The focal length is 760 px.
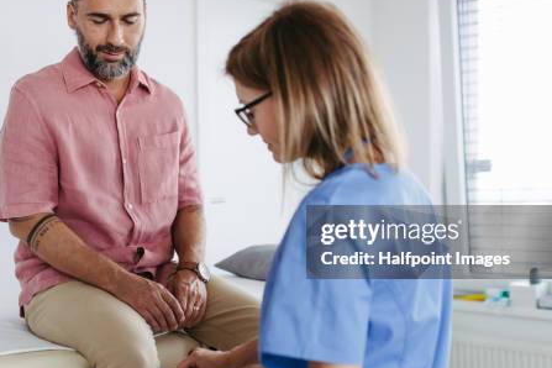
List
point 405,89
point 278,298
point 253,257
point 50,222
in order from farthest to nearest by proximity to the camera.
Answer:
point 405,89
point 253,257
point 50,222
point 278,298

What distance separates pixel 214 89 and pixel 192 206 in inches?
46.3

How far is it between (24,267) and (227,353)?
78 centimetres

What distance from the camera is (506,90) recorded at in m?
3.57

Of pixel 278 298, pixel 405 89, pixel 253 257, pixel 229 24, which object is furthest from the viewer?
pixel 405 89

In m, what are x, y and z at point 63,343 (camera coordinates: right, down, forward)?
(-0.46, 0.35, 1.65)

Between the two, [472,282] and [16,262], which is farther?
[472,282]

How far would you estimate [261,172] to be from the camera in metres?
3.43

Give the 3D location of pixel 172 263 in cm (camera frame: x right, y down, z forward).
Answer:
(-28, 21, 204)

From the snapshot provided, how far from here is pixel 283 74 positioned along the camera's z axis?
40.4 inches

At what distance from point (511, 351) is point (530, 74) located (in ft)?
4.00

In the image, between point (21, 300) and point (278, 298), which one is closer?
point (278, 298)

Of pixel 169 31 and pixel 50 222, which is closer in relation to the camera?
pixel 50 222

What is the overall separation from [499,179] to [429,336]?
2.71 m

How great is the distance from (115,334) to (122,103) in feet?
2.16

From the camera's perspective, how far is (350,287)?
0.96 meters

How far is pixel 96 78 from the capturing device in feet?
6.49

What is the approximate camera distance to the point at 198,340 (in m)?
1.92

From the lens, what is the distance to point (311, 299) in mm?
964

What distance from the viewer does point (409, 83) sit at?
12.7ft

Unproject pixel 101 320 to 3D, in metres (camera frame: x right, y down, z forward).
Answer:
(-0.37, 0.29, 1.63)

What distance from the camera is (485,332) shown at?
3.46 m

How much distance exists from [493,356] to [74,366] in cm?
227
